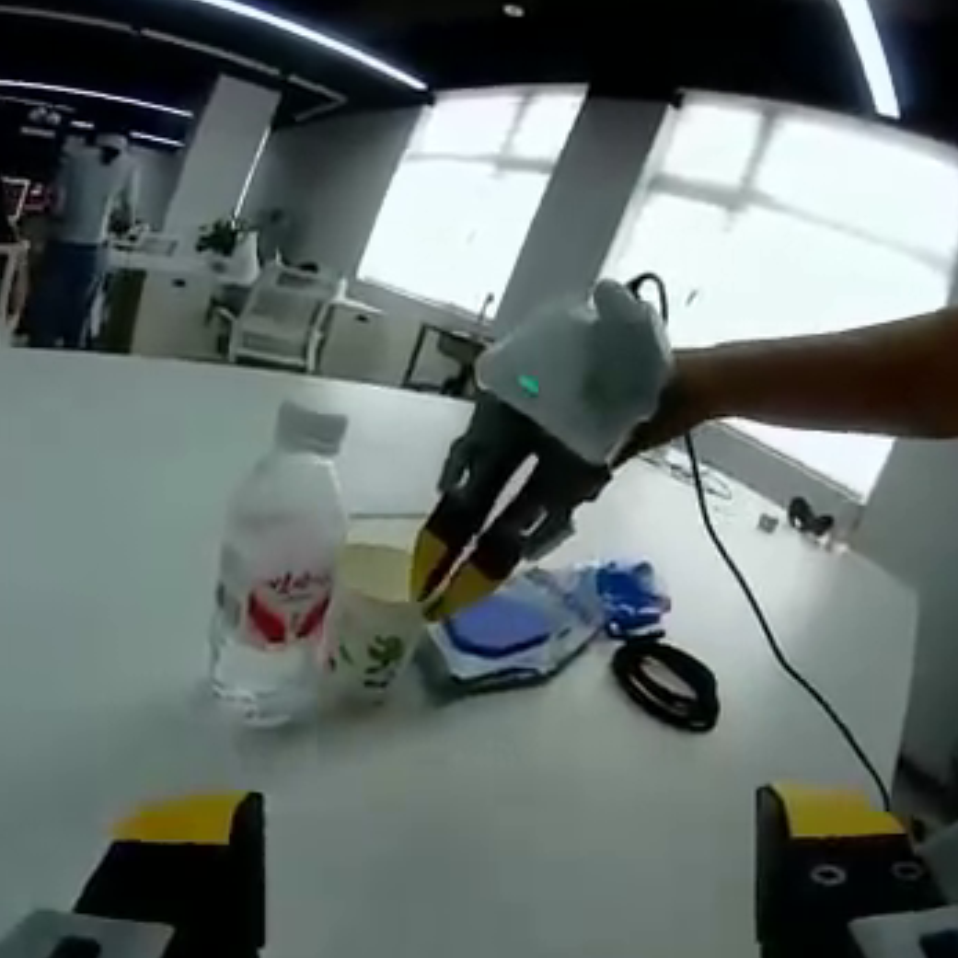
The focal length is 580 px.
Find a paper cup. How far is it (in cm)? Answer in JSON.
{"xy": [374, 622], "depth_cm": 31.4}
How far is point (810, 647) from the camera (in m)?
0.722
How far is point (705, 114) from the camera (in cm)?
248.4
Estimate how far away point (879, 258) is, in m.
2.009
